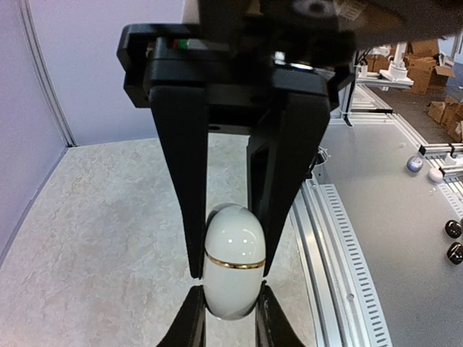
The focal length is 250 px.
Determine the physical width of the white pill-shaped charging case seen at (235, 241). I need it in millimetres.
Around 22 millimetres, I'd say.
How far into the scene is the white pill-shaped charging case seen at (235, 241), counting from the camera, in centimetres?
Close to 8.3 centimetres.
